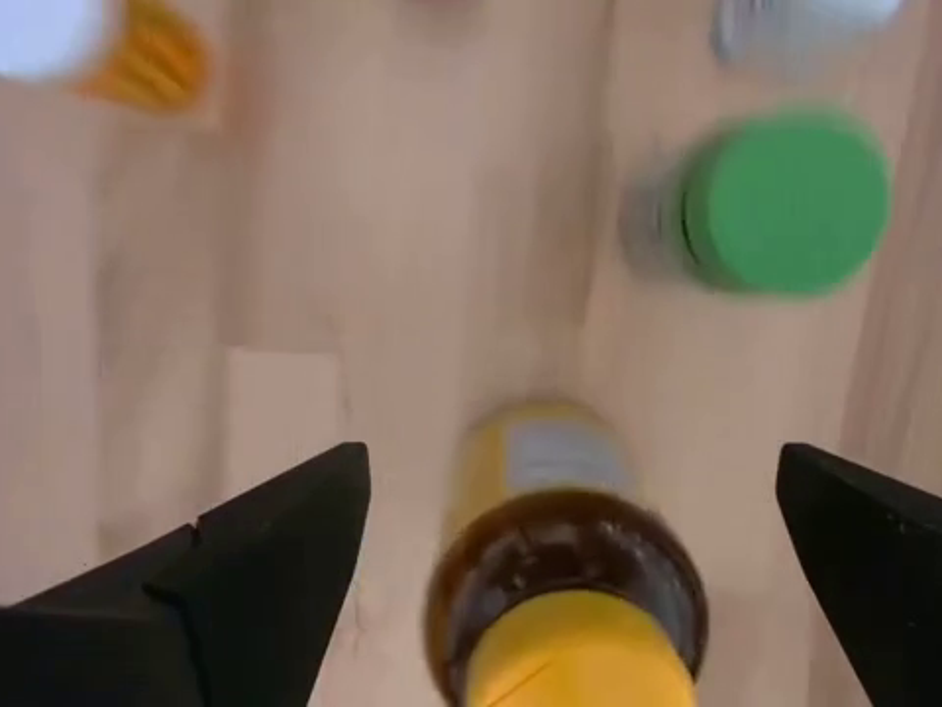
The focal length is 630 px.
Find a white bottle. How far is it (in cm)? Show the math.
Location: (782, 36)
Opposite edges: (713, 36), (866, 36)
Span in the image = 866 − 713 = 153 px
Physical span ≈ 5.6 cm
Distance = focal length × physical span / span in the image = 630 × 5.6 / 153 = 23.1 cm
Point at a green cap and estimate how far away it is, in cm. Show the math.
Location: (789, 183)
Opposite edges: (683, 202), (889, 202)
Span in the image = 889 − 683 = 206 px
Physical span ≈ 4.7 cm
Distance = focal length × physical span / span in the image = 630 × 4.7 / 206 = 14.4 cm
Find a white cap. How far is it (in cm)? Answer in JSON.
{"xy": [30, 40], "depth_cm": 15.8}
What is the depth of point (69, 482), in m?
0.244
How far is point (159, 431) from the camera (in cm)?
24.2
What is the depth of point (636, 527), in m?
0.146
